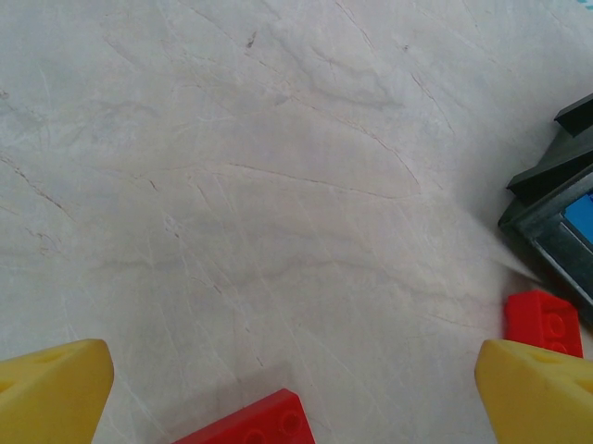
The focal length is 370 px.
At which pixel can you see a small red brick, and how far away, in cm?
[246,421], 14.4 cm

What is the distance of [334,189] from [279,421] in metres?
0.121

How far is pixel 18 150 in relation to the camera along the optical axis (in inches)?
6.38

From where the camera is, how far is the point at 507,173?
256mm

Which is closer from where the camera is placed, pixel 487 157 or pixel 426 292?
pixel 426 292

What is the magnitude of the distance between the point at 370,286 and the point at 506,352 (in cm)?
11.7

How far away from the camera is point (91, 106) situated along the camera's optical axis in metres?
0.177

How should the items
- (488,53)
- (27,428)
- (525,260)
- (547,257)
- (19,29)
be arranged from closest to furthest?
(27,428), (19,29), (547,257), (525,260), (488,53)

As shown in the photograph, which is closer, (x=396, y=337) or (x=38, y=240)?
(x=38, y=240)

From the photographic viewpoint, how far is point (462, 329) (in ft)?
0.685

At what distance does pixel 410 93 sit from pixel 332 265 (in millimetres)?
136

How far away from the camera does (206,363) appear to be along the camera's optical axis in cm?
16.2

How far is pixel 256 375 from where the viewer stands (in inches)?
6.59

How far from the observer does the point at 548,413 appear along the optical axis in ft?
0.226

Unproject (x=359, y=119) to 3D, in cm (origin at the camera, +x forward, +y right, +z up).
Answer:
(22.7, 4.2, 6.5)

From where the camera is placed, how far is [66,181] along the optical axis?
165 mm

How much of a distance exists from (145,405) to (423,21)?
12.02 inches

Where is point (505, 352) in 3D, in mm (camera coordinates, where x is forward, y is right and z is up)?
(82, 49, -30)
